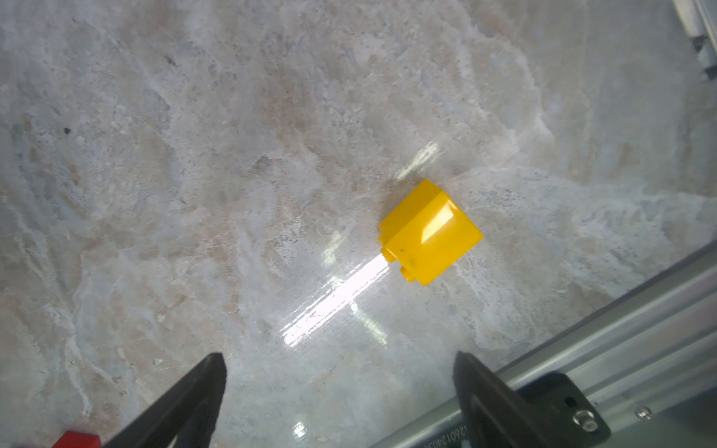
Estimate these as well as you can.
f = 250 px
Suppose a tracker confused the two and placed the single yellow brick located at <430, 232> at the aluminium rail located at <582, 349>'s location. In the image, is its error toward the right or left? Right
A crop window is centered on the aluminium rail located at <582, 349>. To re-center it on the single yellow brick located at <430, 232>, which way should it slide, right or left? Left
